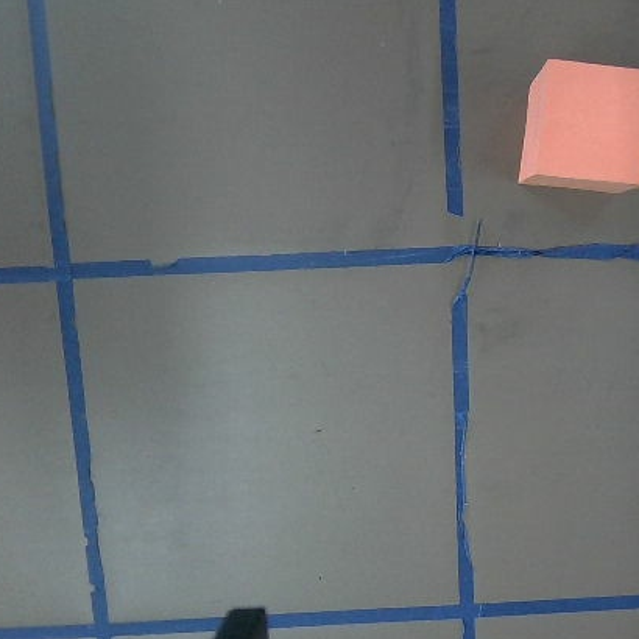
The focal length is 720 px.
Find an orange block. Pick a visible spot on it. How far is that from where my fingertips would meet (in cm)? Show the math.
Where the fingertips would meet: at (484, 621), depth ~ 16.0 cm
Orange block: at (591, 112), depth ~ 38.1 cm
Forward = object depth - fingertip depth = 38.1 - 16.0 = 22.1 cm
Right of the fingertips ~ 7.3 cm
Down from the fingertips ~ -18.8 cm
Distance = sqrt(forward**2 + right**2 + down**2) = sqrt(22.1**2 + 7.3**2 + (-18.8)**2) = 29.9 cm
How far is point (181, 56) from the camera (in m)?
0.43
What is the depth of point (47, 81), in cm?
42.6
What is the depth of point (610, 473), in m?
0.47
